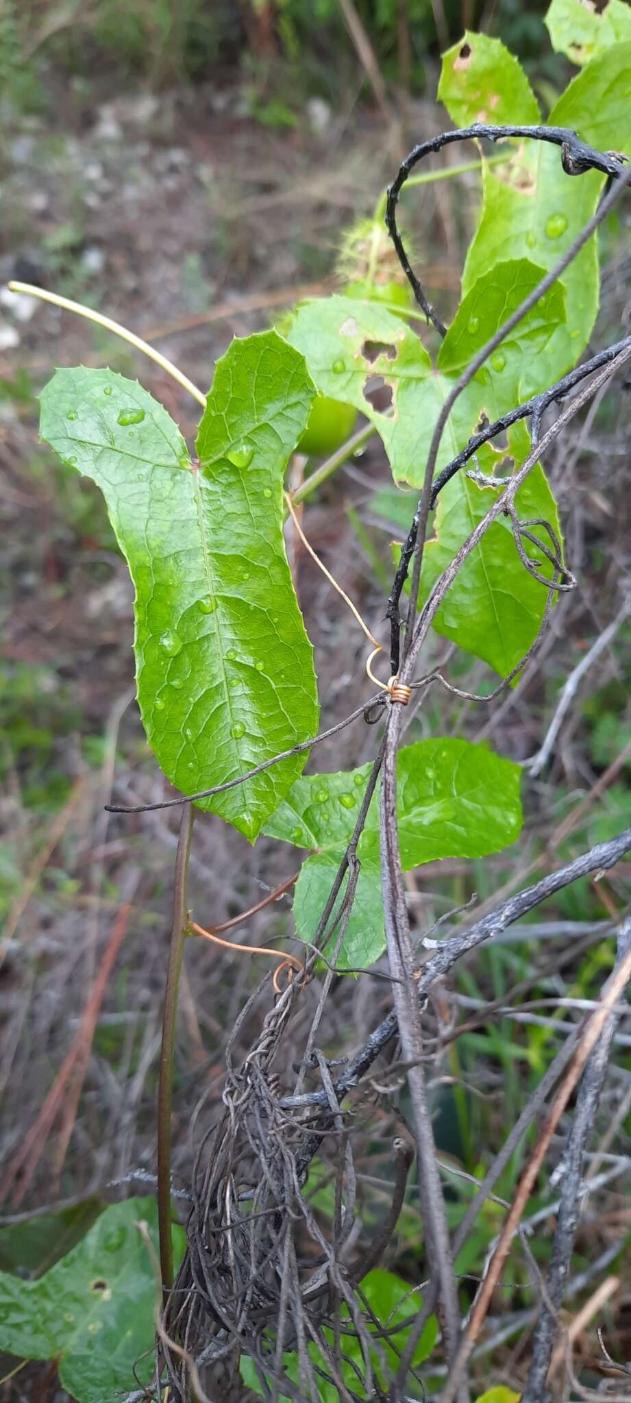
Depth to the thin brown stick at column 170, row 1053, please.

186 mm

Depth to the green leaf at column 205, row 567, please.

176 mm

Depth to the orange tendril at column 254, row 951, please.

188 mm

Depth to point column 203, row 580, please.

176 mm

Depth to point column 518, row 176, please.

211 mm

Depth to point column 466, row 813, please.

180 mm

